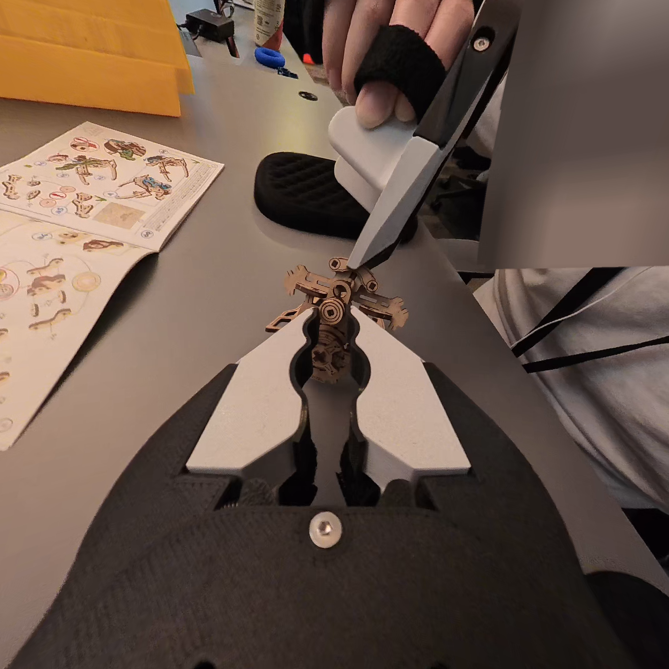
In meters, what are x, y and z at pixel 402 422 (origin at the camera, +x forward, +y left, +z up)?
(0.075, -0.018, -0.023)

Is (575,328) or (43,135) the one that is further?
(43,135)

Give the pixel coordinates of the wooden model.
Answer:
(340,307)

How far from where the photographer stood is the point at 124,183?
0.26 metres

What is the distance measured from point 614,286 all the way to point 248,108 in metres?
0.49

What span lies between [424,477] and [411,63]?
15.8 cm

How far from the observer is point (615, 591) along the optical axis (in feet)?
0.52

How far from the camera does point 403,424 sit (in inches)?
2.91

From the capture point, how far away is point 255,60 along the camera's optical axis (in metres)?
0.64

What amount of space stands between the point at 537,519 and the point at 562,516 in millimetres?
193

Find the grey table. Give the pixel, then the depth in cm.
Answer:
(217, 289), 21.8 cm

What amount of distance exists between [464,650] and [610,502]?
25.5 cm

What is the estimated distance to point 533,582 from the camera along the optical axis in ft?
0.14

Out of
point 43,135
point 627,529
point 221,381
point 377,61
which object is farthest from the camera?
point 43,135

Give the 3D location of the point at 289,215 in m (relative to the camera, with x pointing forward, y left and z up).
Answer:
(0.275, 0.044, 0.117)

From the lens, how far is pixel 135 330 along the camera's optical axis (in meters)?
0.18

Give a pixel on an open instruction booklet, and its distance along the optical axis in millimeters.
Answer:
(90, 202), 230 millimeters

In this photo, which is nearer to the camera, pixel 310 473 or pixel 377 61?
pixel 377 61

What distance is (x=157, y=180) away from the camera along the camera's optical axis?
270mm

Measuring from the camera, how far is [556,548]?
0.05 m
